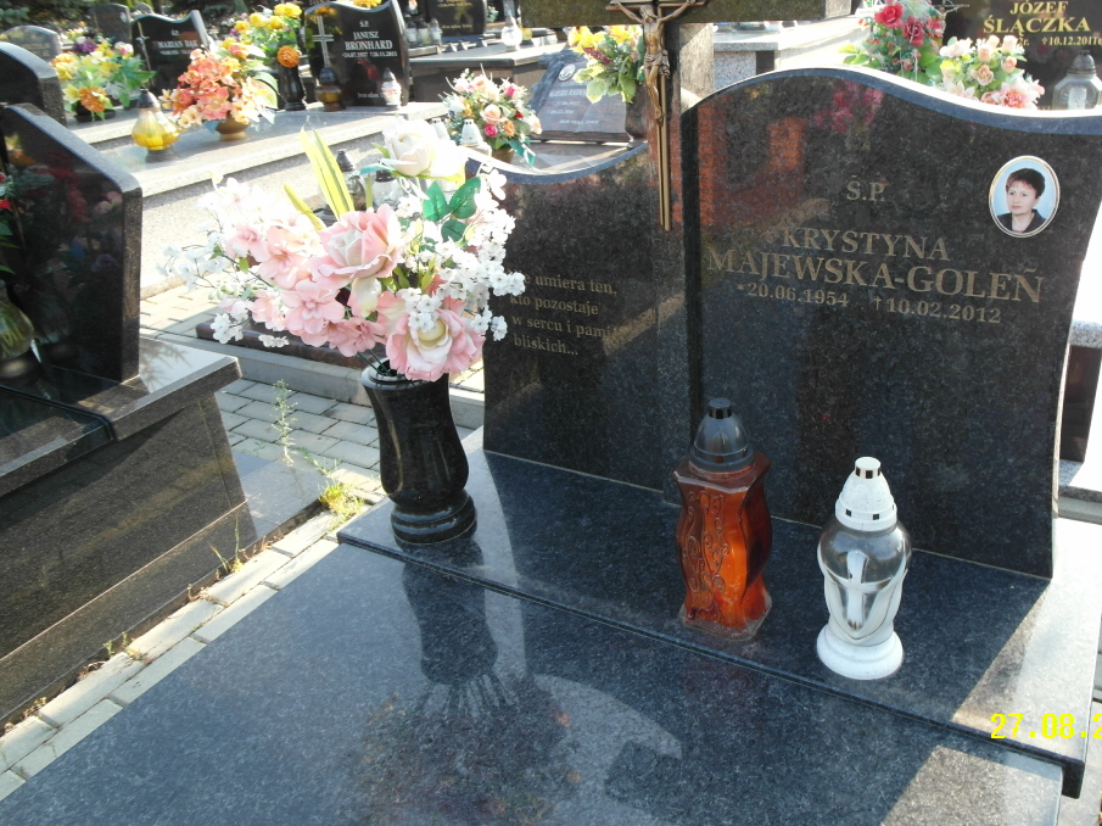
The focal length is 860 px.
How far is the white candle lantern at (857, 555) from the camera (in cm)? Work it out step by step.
Endpoints: (866, 456), (863, 680)
Real span ≈ 29.3 cm
Span in the image = √((866 − 863)² + (680 − 456)²) = 224 px
Depth = focal length × real span / span in the image = 860 × 29.3 / 224 = 112.5 cm
